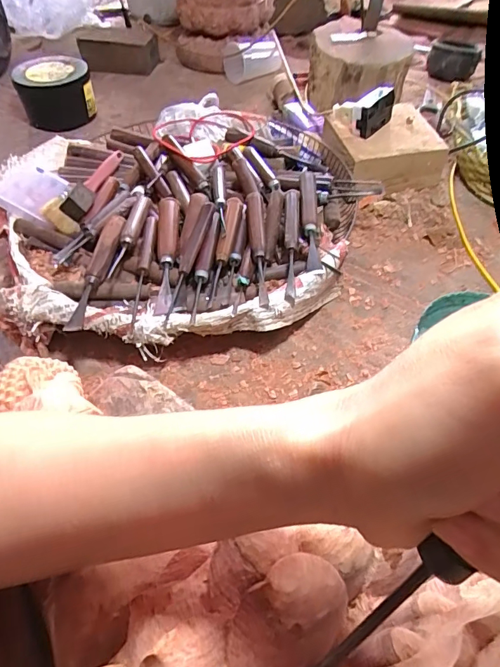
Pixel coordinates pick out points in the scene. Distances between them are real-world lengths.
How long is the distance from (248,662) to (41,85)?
1.03 m

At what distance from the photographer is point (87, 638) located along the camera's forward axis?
0.640 ft

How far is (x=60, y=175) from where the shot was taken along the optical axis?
0.67m

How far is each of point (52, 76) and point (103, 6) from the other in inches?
31.92

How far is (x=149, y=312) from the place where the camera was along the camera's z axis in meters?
0.49

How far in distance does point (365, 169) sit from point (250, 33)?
25.12 inches

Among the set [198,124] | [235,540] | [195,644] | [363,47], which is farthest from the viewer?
[363,47]

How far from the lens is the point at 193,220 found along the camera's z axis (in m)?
0.56

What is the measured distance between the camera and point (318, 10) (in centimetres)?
119.2

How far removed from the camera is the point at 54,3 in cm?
131.7

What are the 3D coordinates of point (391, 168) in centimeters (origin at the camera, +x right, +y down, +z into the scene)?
(21.5, -25.2, 67.3)

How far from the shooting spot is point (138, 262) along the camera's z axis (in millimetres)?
558

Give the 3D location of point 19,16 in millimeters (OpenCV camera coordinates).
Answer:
(-716, -984, 1369)

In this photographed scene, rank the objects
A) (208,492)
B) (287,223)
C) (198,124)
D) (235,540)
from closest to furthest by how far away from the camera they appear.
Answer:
(208,492), (235,540), (287,223), (198,124)

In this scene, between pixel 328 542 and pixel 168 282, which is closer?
pixel 328 542

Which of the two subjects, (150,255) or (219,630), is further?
(150,255)

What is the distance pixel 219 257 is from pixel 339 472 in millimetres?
440

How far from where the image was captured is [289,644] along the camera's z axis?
157 mm

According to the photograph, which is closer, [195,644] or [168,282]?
[195,644]

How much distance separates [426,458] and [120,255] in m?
0.48

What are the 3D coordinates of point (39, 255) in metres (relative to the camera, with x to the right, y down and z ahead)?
(-0.275, -0.102, 0.577)

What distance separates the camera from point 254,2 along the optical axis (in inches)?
39.97

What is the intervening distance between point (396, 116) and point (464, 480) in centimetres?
77.0
